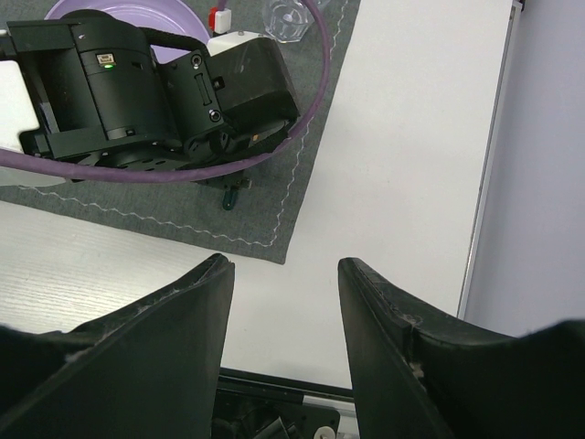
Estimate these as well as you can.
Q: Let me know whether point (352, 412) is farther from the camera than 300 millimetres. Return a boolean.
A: True
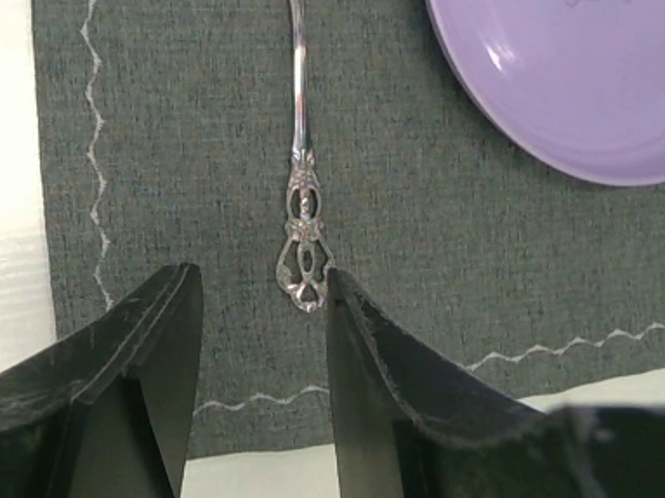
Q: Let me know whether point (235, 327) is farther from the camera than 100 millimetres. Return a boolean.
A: True
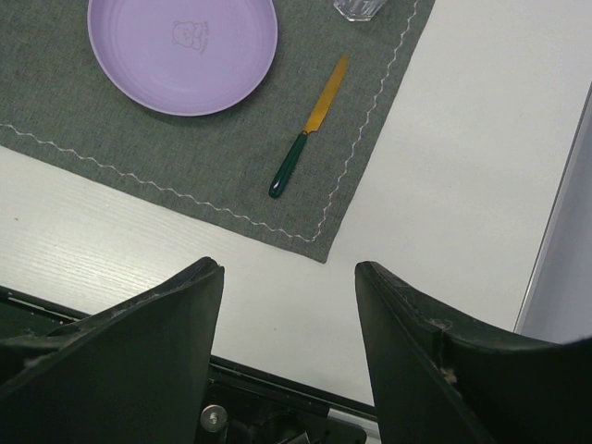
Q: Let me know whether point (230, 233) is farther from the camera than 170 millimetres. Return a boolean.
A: True
